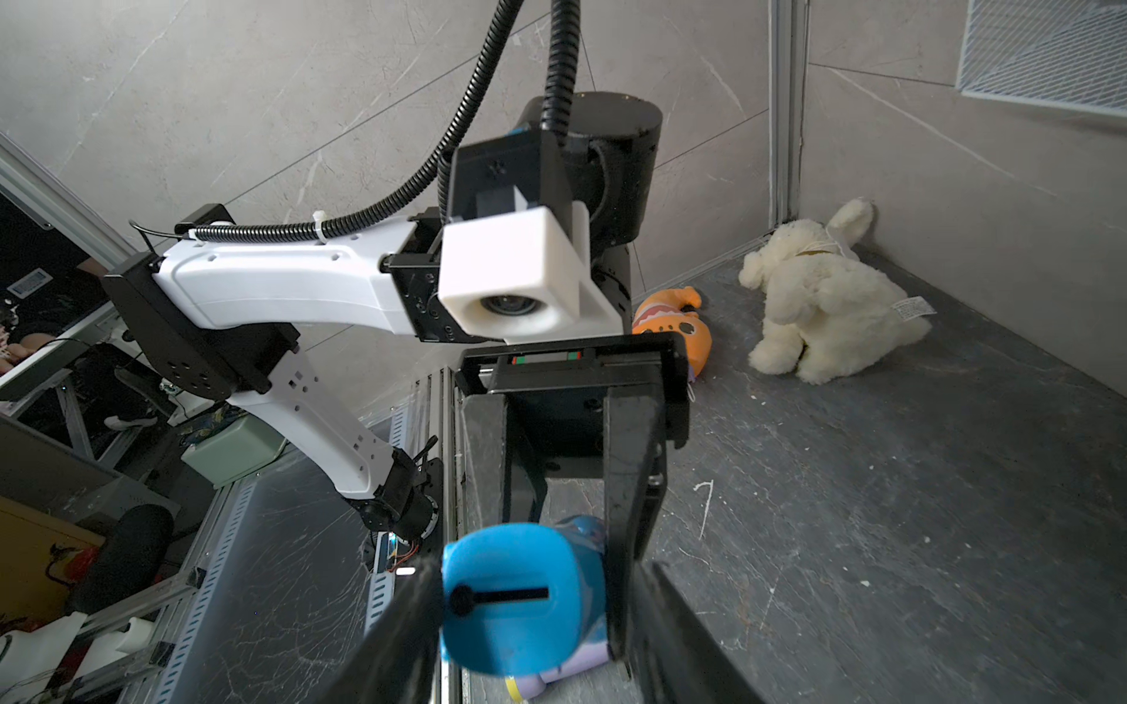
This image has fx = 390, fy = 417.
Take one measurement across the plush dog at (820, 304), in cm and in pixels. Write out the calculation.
Actual size ≈ 21.1 cm
Edge pixels: (782, 225), (853, 372)
Apparent size = sqrt((853 - 782)^2 + (372 - 225)^2) = 163 px
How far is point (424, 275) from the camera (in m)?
0.220
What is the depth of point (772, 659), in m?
0.350
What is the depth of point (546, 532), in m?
0.092
